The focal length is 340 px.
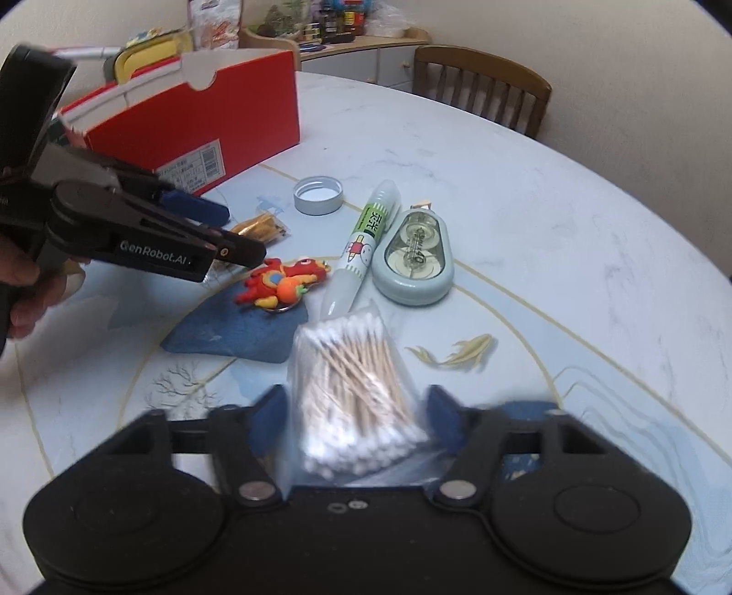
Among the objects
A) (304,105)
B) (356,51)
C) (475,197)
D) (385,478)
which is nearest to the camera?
(385,478)

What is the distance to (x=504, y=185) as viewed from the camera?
0.974 ft

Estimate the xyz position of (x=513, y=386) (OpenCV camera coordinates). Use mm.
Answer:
(86, 40, 173)

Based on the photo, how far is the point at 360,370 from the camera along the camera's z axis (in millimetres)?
141

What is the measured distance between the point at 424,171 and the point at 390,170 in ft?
0.11

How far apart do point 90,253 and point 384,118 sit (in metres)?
0.39

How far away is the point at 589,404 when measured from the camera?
16.3 cm

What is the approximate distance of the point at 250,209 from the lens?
0.26m

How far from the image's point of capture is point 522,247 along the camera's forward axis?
242 millimetres

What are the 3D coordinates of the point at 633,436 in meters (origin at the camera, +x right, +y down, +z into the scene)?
(0.169, 0.076, 0.148)

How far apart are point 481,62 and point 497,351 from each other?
1012 millimetres

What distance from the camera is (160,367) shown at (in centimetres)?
17.4

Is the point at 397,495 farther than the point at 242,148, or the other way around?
the point at 242,148

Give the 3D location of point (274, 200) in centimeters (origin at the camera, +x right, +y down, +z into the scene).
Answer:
(-7.1, -9.5, 27.0)

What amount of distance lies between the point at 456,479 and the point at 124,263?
149mm

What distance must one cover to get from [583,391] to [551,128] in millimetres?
1028

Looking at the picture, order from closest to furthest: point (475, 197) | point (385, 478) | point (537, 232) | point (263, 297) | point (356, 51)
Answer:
point (385, 478), point (263, 297), point (537, 232), point (475, 197), point (356, 51)

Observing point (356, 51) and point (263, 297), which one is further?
point (356, 51)

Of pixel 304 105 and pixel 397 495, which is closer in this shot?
pixel 397 495

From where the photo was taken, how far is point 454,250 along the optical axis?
0.24 m

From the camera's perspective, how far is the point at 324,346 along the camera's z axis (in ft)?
0.48

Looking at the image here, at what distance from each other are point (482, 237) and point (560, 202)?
127 millimetres

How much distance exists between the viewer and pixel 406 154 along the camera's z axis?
0.33 meters
